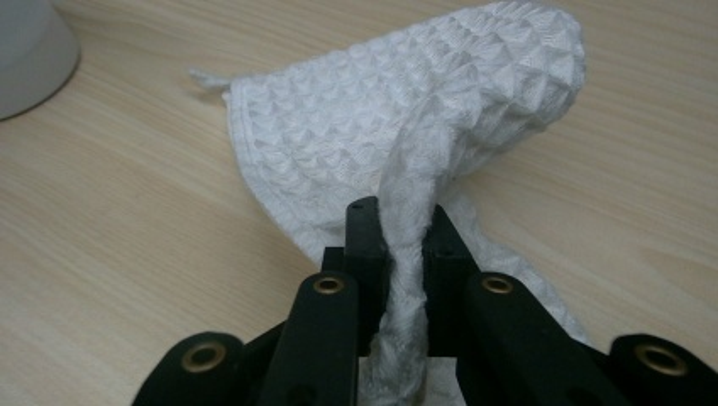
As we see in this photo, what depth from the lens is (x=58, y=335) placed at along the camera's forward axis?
139 millimetres

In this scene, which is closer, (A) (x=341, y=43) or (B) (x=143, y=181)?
(B) (x=143, y=181)

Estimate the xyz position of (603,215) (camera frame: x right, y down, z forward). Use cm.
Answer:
(11.2, 0.5, 16.6)

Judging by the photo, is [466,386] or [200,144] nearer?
[466,386]

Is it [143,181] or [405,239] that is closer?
[405,239]

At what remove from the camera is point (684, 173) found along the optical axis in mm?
177

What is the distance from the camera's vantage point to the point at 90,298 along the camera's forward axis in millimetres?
146

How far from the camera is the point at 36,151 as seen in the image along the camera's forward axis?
0.593 feet

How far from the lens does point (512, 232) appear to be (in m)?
0.161

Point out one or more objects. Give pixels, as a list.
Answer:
- waffle cloth (407, 110)

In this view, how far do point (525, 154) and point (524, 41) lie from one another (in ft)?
0.309

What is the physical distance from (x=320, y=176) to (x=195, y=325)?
0.078 meters

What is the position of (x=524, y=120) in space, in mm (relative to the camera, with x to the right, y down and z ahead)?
(46, -23, 101)

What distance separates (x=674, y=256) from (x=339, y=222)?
0.146 metres

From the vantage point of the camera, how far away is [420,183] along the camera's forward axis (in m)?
0.089

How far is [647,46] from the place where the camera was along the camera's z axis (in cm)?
21.9

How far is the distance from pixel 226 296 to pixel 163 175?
0.070 meters

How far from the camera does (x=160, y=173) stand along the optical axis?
0.174m
